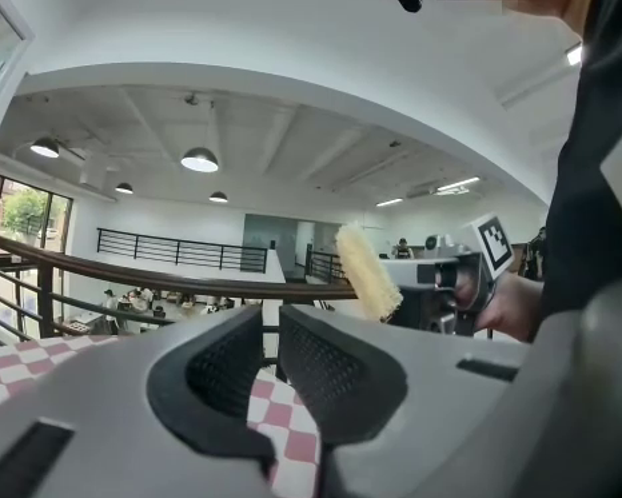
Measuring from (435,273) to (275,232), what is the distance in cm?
574.1

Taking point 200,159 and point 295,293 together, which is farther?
point 200,159

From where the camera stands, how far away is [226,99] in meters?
2.242

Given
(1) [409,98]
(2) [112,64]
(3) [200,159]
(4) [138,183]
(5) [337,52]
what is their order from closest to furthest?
(2) [112,64]
(5) [337,52]
(1) [409,98]
(3) [200,159]
(4) [138,183]

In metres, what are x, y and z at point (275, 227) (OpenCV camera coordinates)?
(-1.019, -0.611, 5.775)

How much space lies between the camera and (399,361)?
62mm

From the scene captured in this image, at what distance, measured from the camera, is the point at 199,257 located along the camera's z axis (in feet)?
17.310

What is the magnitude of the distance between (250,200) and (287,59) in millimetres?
4674

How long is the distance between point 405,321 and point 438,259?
8.0 centimetres

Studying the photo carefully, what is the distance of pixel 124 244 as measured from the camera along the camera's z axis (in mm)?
4427

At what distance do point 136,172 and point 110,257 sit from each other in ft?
9.065

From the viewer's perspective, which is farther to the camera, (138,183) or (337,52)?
(138,183)

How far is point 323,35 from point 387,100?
0.646 metres

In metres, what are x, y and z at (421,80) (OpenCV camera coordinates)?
(0.969, -1.279, 1.225)

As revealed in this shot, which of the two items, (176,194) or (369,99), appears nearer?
(369,99)

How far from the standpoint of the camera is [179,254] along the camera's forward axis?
5.061m

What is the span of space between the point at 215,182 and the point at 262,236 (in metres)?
2.065

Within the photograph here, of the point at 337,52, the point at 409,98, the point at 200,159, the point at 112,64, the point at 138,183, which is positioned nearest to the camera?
the point at 112,64

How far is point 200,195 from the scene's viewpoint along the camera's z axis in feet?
15.737

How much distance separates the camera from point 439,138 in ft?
4.327

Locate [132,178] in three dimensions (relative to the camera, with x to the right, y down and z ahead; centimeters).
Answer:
(-484.4, -178.1, 392.9)

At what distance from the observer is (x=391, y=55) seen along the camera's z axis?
1122mm

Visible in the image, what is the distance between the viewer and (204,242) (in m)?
5.242
